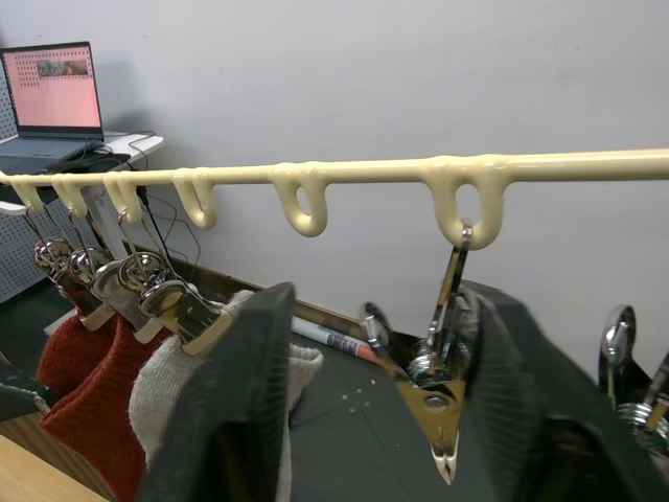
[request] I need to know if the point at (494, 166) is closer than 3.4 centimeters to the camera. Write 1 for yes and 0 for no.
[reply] 0
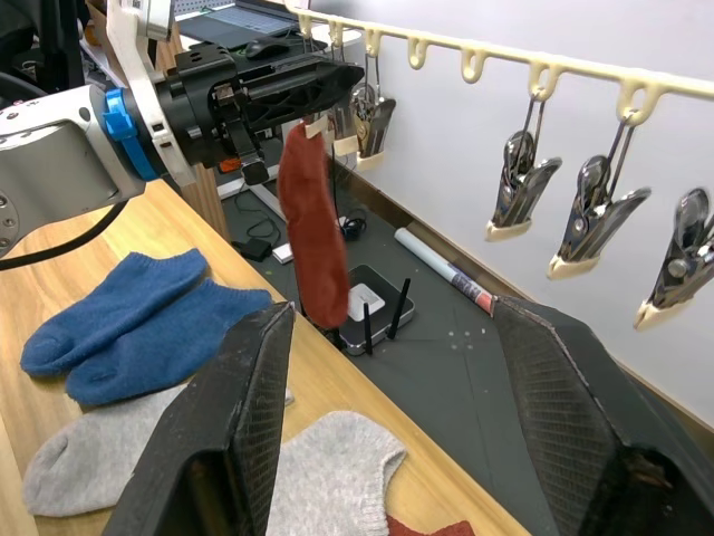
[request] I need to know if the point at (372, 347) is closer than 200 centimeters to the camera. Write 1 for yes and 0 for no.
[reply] 1
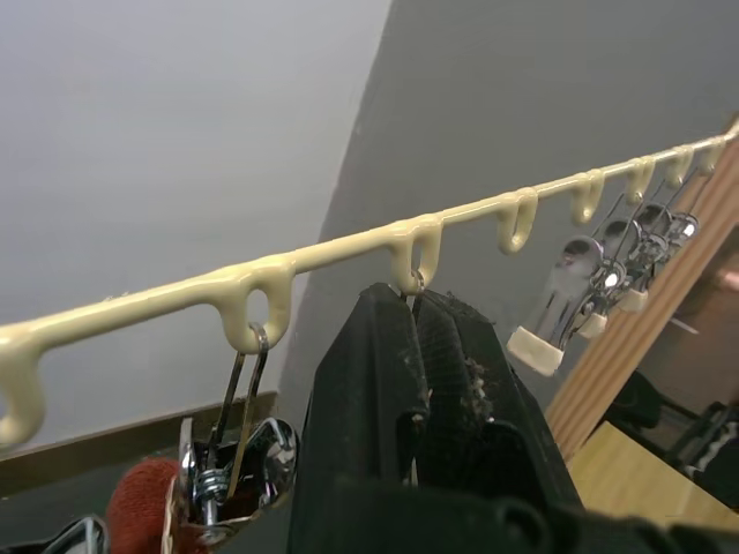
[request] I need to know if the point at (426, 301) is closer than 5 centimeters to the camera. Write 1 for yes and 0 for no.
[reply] 0
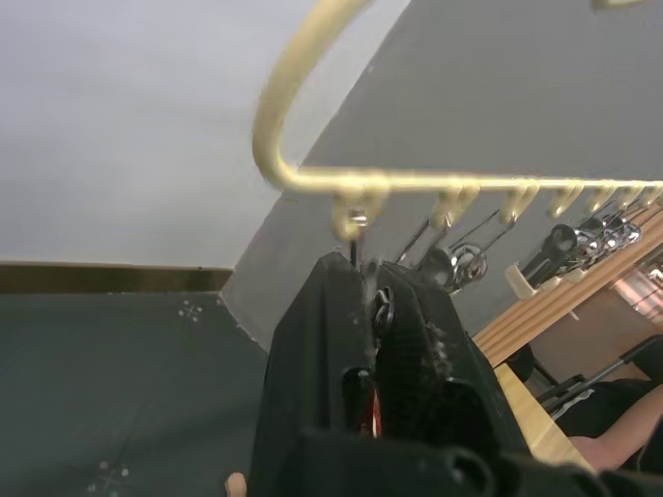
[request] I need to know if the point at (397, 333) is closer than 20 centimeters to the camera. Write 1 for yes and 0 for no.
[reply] 1
